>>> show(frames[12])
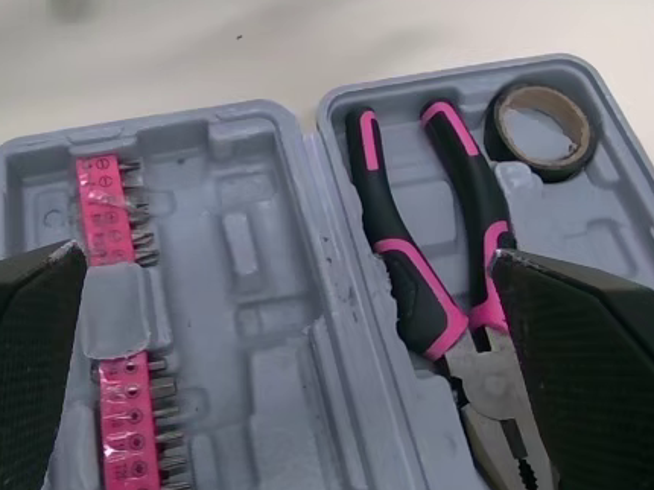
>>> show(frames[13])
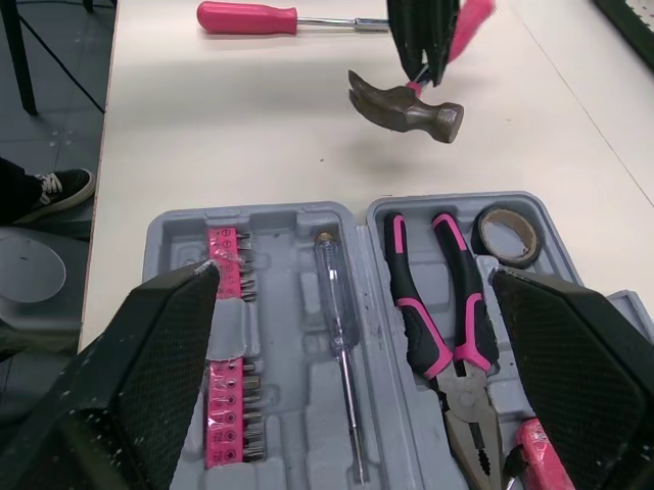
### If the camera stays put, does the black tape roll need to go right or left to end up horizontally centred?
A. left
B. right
A

